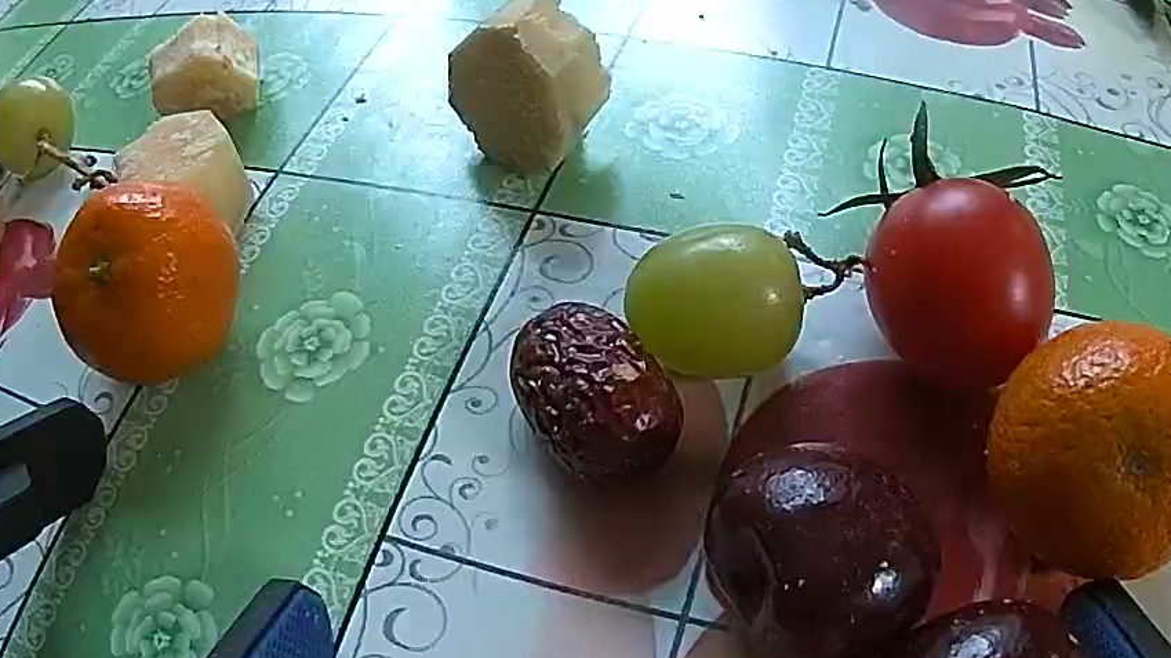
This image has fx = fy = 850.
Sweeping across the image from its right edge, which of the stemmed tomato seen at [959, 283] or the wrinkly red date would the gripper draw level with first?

The stemmed tomato.

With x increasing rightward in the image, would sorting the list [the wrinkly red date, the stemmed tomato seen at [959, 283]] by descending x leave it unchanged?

No.

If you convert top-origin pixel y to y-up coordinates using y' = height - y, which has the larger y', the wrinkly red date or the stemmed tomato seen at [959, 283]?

The stemmed tomato.

